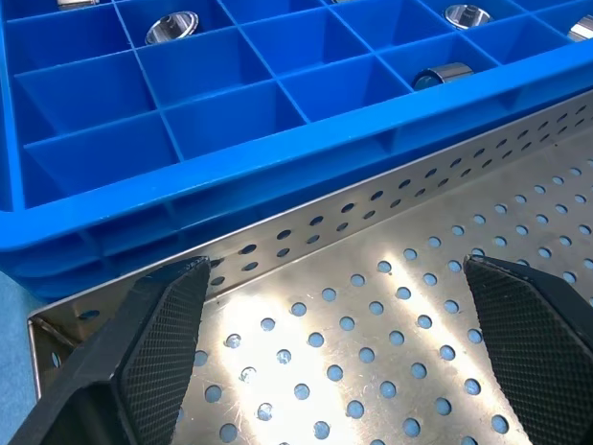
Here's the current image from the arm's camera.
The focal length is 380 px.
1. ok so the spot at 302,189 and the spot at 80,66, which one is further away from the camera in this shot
The spot at 80,66
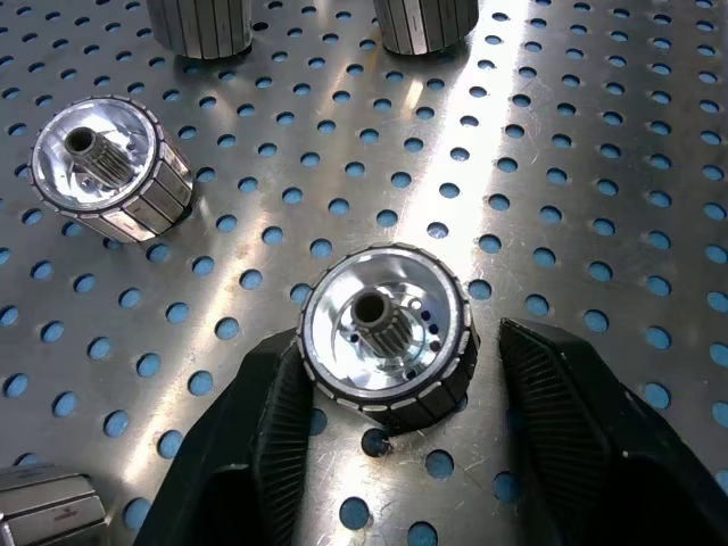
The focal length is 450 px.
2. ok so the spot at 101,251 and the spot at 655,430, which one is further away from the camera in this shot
The spot at 101,251
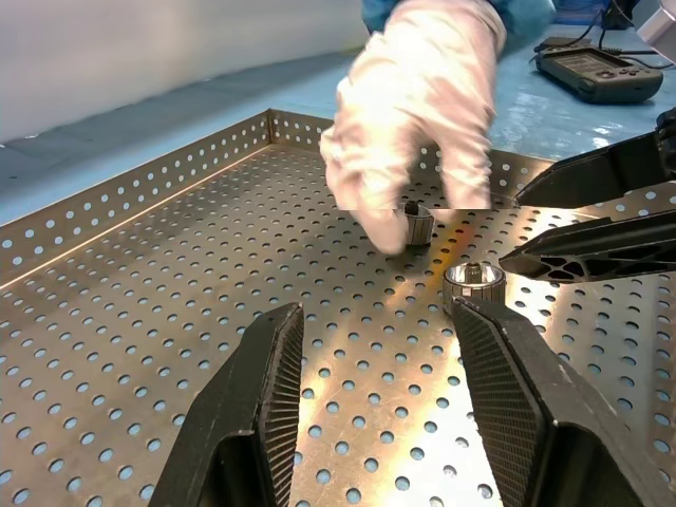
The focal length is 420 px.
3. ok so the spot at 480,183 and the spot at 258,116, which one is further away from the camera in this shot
The spot at 258,116
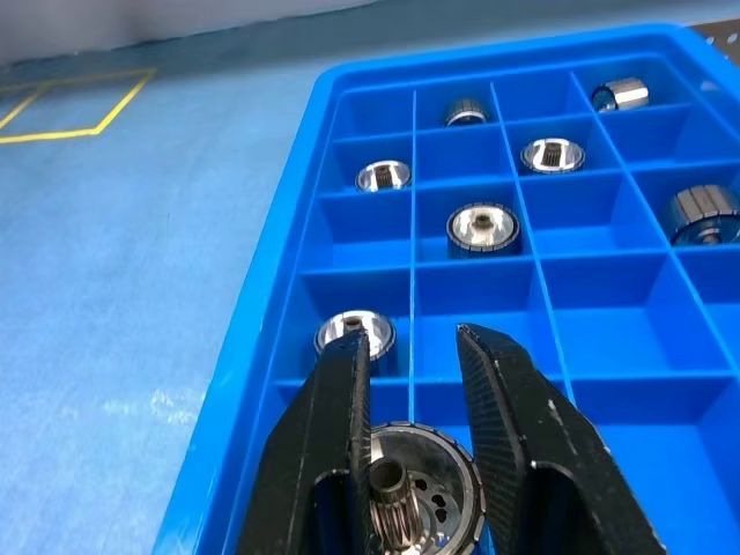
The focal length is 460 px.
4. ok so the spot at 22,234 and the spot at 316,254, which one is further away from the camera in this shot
The spot at 22,234
